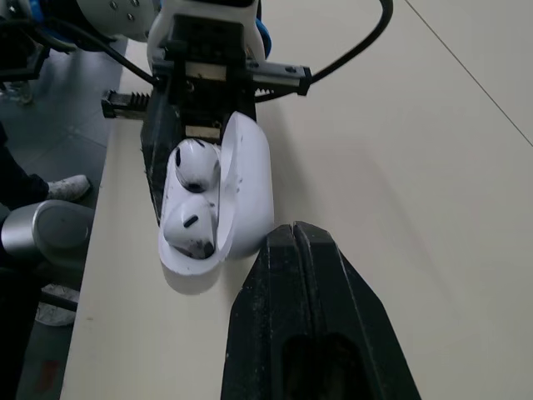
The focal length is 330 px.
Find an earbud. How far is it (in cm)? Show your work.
Pixel: (189, 224)
Endpoints: (189, 198), (189, 256)
Apparent size = 256 - 198 = 58 px
Actual size ≈ 1.6 cm
Distance from the camera = focal length · actual size / apparent size = 330 · 1.6 / 58 = 9.1 cm
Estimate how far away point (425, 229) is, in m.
0.250
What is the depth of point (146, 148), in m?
0.129
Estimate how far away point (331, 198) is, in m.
0.262
